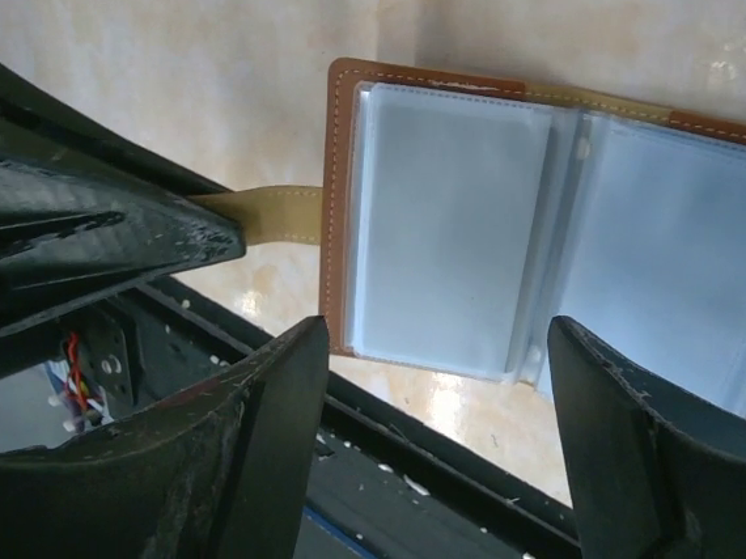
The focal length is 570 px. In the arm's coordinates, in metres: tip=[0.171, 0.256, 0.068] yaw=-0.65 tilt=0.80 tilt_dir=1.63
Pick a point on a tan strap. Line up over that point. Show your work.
Tan strap: at (278, 211)
Spot straight below the gripper: (506, 285)
Error right in the image ~ -0.066 m
Error up in the image ~ 0.022 m
Image right, in the arm's axes = (cos(yaw), sin(yaw)) = (cos(-0.65), sin(-0.65)) = (0.796, -0.605)
Image up, in the arm's axes = (-sin(yaw), cos(yaw)) = (0.605, 0.796)
Move = error right * image right + error up * image up = -0.066 * (0.796, -0.605) + 0.022 * (0.605, 0.796) = (-0.039, 0.057) m
New position = tip + move = (0.171, 0.256) + (-0.039, 0.057) = (0.132, 0.313) m
Length of the move = sqrt((-0.039)**2 + 0.057**2) = 0.069 m
Lined up before the move (within 0.02 m)? 0.069 >= 0.02, so no
